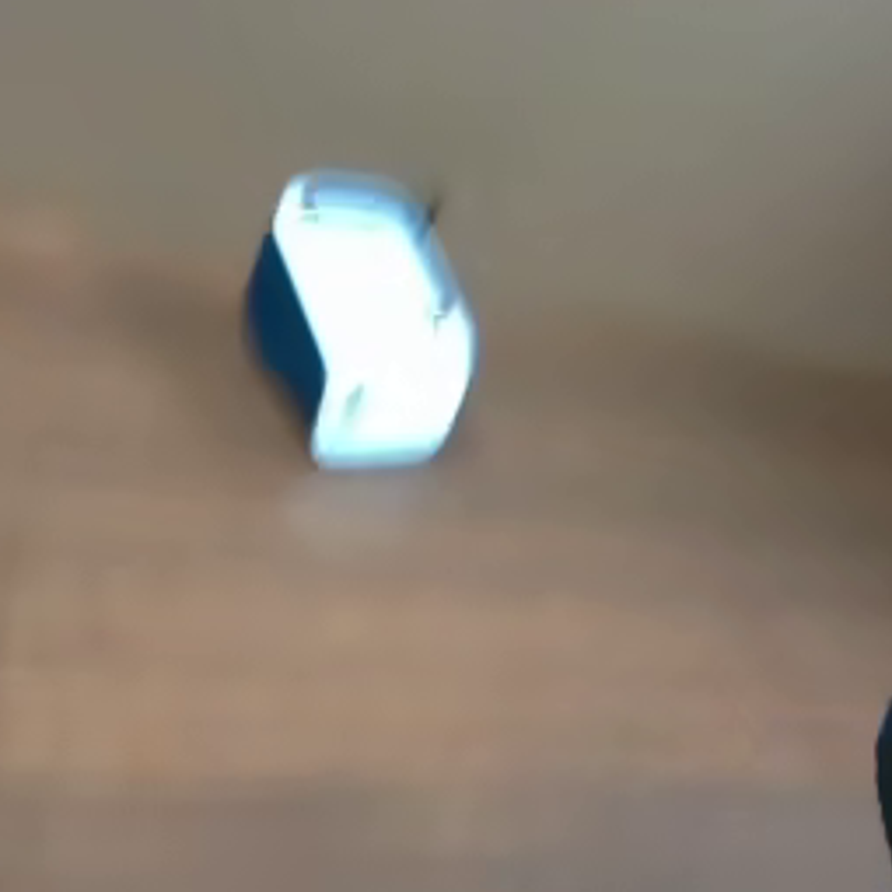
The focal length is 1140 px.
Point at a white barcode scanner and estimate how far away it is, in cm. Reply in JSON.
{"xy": [362, 323], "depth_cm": 55.8}
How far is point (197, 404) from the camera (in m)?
0.570
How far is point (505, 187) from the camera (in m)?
0.746
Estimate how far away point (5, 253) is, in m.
0.620
